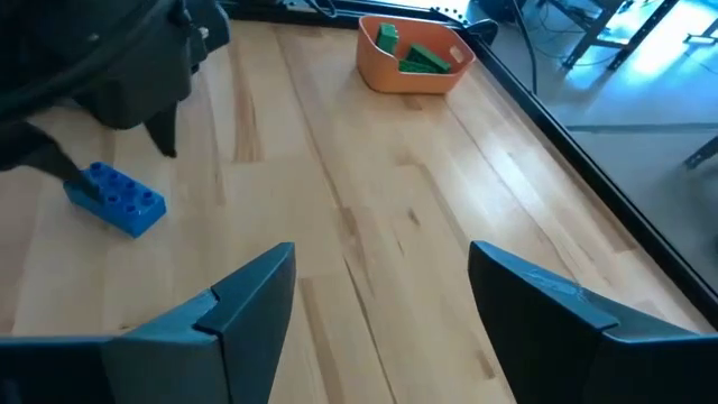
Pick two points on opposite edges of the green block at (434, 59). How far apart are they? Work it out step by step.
True size ~ 6.2 cm
Edges: (410, 50), (450, 66)
Size in the image = sqrt((450 - 410)**2 + (66 - 50)**2) = 43 px
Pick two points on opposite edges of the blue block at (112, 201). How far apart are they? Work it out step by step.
True size ~ 3.6 cm
Edges: (102, 219), (127, 177)
Size in the image = sqrt((127 - 102)**2 + (219 - 177)**2) = 49 px
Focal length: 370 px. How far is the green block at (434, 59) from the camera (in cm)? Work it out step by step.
Distance from the camera = focal length * true size / size in the image = 370 * 6.2 / 43 = 53.3 cm
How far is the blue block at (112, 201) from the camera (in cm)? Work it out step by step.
Distance from the camera = focal length * true size / size in the image = 370 * 3.6 / 49 = 27.2 cm
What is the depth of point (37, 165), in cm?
19.1
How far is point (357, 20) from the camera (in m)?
0.571
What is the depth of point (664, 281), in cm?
39.6
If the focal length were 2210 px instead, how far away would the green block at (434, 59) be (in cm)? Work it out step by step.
Distance from the camera = focal length * true size / size in the image = 2210 * 6.2 / 43 = 318.7 cm
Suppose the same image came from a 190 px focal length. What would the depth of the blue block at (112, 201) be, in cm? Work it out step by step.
Distance from the camera = focal length * true size / size in the image = 190 * 3.6 / 49 = 14.0 cm
